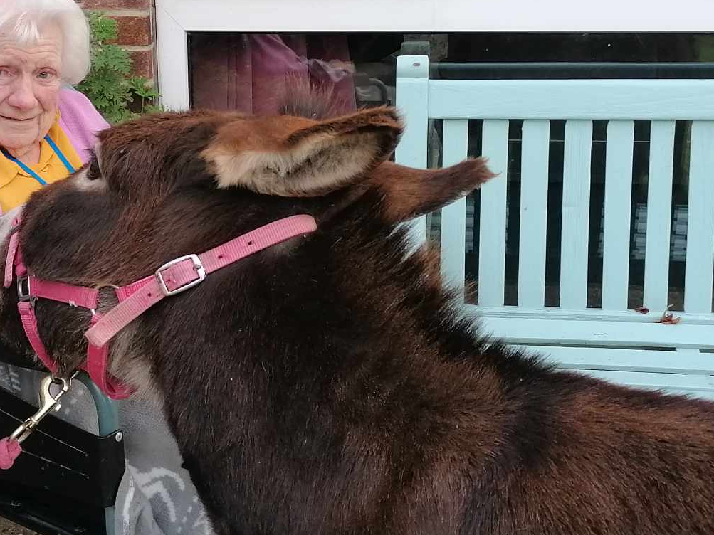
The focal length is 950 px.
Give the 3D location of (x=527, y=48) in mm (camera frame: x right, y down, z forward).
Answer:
(679, -886, 3899)

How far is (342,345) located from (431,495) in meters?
0.28

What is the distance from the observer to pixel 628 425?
5.40 feet

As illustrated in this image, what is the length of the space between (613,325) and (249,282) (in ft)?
5.81

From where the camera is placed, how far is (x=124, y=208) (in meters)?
1.80

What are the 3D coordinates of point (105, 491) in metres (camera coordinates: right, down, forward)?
(-0.54, 0.48, 2.03)

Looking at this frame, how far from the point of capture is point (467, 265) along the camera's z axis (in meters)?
3.77

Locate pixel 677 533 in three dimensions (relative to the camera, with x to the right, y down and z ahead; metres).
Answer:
(0.46, 0.39, 1.50)

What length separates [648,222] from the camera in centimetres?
316

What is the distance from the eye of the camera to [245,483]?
1.68m

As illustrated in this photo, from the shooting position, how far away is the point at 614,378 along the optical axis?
295 centimetres

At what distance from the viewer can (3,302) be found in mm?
1968

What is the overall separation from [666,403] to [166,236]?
3.03 feet

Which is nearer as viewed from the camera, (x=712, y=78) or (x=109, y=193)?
(x=109, y=193)

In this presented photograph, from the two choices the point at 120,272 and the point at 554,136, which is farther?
the point at 554,136

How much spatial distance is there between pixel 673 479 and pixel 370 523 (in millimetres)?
468

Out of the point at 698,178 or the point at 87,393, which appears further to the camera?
the point at 698,178

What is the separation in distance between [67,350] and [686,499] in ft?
3.69

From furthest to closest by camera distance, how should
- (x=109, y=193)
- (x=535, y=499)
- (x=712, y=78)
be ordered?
(x=712, y=78)
(x=109, y=193)
(x=535, y=499)

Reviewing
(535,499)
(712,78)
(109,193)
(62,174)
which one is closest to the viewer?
(535,499)

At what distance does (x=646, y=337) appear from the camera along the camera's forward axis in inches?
121

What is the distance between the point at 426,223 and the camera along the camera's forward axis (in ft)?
11.0

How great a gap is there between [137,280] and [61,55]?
4.48 feet
